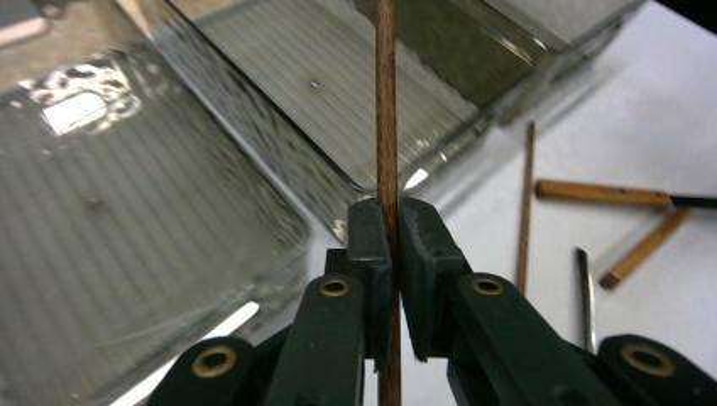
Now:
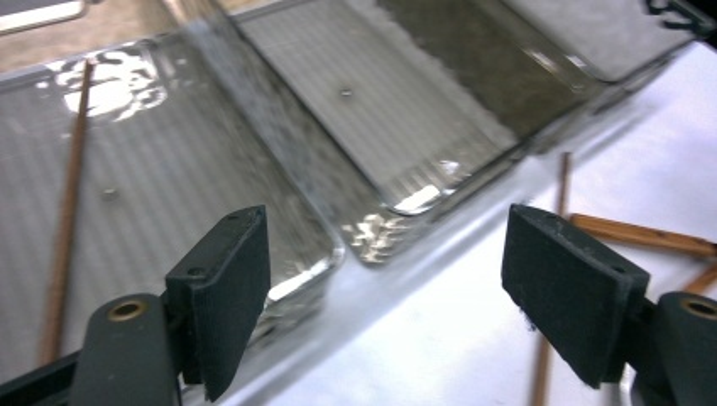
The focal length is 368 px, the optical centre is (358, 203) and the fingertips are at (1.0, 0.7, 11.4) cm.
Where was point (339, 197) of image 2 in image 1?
[311, 183]
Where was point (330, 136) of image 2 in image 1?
[296, 127]
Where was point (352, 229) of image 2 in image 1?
[328, 211]
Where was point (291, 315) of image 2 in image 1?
[274, 297]
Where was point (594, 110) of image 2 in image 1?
[551, 79]
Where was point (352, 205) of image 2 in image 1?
[324, 189]
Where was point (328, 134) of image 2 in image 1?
[295, 126]
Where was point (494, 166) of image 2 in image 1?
[452, 139]
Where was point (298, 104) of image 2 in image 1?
[263, 99]
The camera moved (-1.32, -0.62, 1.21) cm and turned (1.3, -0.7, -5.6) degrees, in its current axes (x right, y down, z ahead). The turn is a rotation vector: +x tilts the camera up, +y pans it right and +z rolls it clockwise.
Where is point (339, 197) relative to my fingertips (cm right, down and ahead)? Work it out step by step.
In image 1: (311, 183)
Lens distortion: small
Without the rotation = (311, 183) rotated by (-1.3, 0.7, 5.6) degrees = (317, 187)
Disparity in x = 317 - 339 = -22 px
Pixels from centre = 317 - 358 = -41 px
Depth = (focal length × move right - pixels from centre × move ahead) / disparity = (368 × (-1.32) - (-41) × 1.21) / (-22) = (-485.76 - (-49.61)) / (-22) = -436.15 / (-22) = 19.8 cm
Right of the camera = (x - centre x) × depth / focal length = (339 - 358) × 19.8 / 368 = -1.0 cm
Down from the camera = (y - centre y) × depth / focal length = (197 - 203) × 19.8 / 368 = -0.3 cm
Offset = (right, down, depth) - fingertips = (-1.0, -0.3, 19.8) - (1.0, 0.7, 11.4) = (-2.0, -1.0, 8.4) cm
Between the fingers? no
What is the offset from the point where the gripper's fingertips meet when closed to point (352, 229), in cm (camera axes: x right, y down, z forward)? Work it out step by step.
In image 1: (328, 211)
Lens distortion: small
Without the rotation = (328, 211) rotated by (-1.3, 0.7, 5.6) degrees = (331, 217)
Disparity in x = 331 - 352 = -21 px
Pixels from centre = 331 - 358 = -27 px
Depth = (focal length × move right - pixels from centre × move ahead) / disparity = (368 × (-1.32) - (-27) × 1.21) / (-21) = (-485.76 - (-32.67)) / (-21) = -453.09 / (-21) = 21.6 cm
Right of the camera = (x - centre x) × depth / focal length = (352 - 358) × 21.6 / 368 = -0.4 cm
Down from the camera = (y - centre y) × depth / focal length = (229 - 203) × 21.6 / 368 = 1.5 cm
Offset = (right, down, depth) - fingertips = (-0.4, 1.5, 21.6) - (1.0, 0.7, 11.4) = (-1.4, 0.8, 10.2) cm
Between the fingers? no
